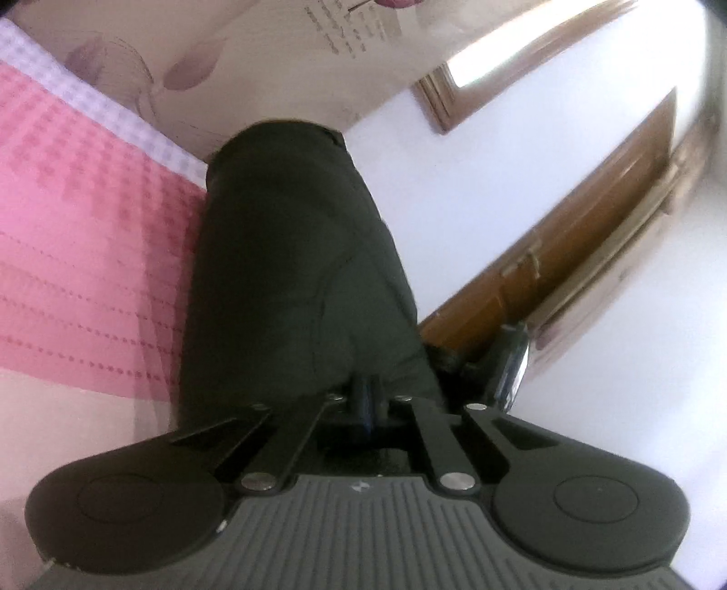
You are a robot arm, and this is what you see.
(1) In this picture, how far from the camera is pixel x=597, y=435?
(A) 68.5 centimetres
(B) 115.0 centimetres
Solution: B
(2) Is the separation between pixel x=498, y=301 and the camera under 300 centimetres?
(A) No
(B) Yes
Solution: B
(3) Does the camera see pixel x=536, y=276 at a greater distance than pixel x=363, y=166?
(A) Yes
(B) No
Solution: A
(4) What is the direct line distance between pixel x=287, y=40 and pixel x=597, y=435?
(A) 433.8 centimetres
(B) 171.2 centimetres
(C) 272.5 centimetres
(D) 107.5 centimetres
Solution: B
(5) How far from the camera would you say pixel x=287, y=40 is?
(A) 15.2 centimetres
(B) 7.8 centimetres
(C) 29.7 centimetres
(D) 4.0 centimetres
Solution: C
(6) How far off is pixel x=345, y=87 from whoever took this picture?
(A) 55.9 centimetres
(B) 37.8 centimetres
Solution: B
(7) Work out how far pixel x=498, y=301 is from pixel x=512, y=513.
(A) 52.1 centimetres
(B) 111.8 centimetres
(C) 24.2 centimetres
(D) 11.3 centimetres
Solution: B
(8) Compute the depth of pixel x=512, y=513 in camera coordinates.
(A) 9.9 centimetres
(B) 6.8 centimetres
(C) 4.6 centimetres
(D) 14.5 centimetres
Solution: C
